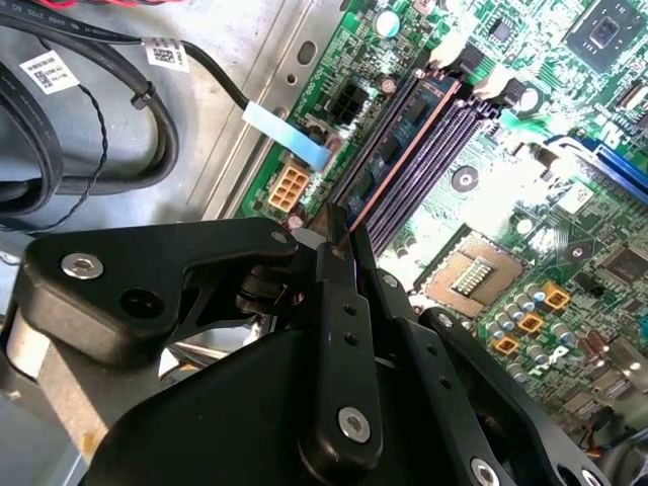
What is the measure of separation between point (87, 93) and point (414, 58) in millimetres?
126

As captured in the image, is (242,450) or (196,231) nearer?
(242,450)

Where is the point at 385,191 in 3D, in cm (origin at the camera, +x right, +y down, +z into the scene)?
(2.7, -2.2, 17.4)

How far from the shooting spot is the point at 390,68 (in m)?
0.153

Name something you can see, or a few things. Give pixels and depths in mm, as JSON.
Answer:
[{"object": "ram", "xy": [405, 152], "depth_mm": 161}]

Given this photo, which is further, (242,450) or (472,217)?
(472,217)

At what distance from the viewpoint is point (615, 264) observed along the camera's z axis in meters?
0.202

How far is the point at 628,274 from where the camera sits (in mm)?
205

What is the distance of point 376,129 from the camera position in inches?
6.30

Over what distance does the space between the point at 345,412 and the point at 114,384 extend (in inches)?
1.46

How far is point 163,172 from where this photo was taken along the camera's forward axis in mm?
178

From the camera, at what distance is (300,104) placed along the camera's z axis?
16.0 cm

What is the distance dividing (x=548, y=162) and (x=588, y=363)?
0.476 ft

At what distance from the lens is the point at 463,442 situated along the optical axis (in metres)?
0.067

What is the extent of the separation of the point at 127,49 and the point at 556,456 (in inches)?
7.29

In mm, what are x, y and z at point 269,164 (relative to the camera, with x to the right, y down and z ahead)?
(-23, -33, 171)

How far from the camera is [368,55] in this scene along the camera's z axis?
5.93 inches

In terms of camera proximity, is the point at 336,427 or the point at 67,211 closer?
the point at 336,427
